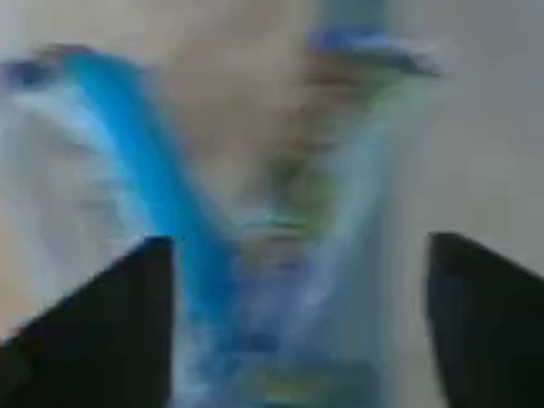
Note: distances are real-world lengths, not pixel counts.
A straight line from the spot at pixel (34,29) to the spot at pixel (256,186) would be 8.3 centimetres long.
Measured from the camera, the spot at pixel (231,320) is 20.7 centimetres away.
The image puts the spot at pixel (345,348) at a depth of 23.4 centimetres.
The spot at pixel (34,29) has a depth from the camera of 24.3 centimetres.
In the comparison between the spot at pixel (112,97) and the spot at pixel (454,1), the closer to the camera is the spot at pixel (112,97).
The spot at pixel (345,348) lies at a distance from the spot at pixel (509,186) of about 6.9 centimetres.
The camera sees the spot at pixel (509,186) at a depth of 24.7 centimetres.
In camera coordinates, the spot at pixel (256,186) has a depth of 24.0 centimetres.
